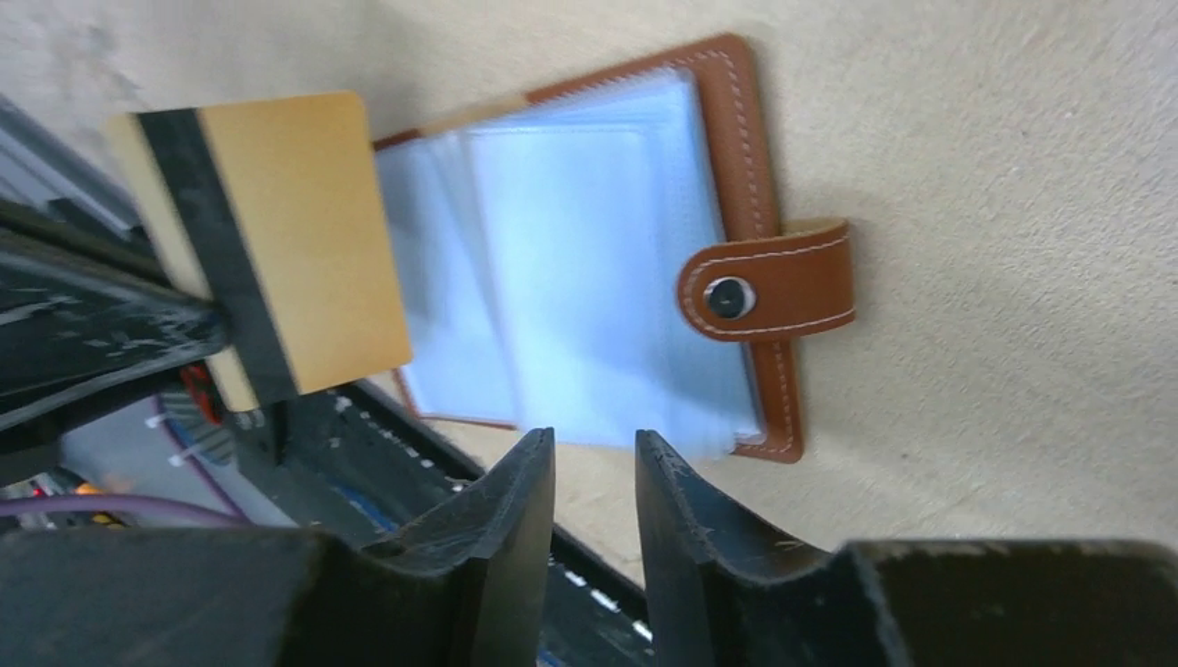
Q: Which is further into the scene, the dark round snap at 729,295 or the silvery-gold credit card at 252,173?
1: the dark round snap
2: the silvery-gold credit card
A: 2
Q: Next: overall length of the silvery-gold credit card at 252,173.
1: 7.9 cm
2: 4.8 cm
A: 1
